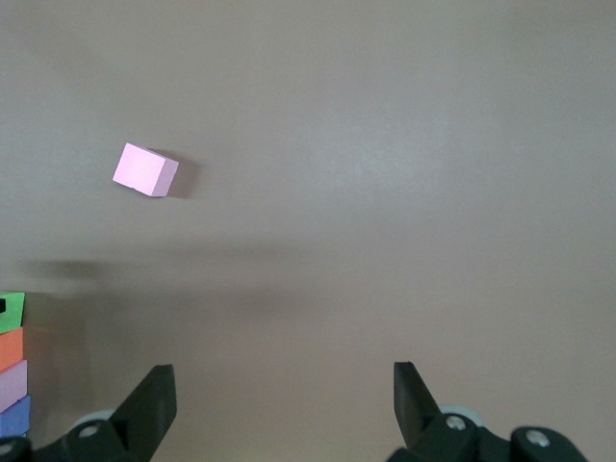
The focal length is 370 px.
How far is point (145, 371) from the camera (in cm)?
64.1
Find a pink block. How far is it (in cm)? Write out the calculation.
Pixel: (144, 170)
Opposite edges: (138, 190), (153, 152)
Size in the image = √((153 − 138)² + (190 − 152)²) = 41 px
Physical size ≈ 5.9 cm
Distance = focal length × physical size / size in the image = 370 × 5.9 / 41 = 53.2 cm
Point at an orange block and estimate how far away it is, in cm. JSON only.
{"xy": [12, 341], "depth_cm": 60.6}
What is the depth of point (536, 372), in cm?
63.3
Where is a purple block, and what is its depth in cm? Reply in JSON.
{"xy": [20, 408], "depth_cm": 62.0}
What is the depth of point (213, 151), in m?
0.60
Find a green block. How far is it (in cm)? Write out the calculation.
Pixel: (12, 300)
Opposite edges: (12, 293), (12, 329)
Size in the image = 329 − 293 = 36 px
Physical size ≈ 6.1 cm
Distance = focal length × physical size / size in the image = 370 × 6.1 / 36 = 62.7 cm
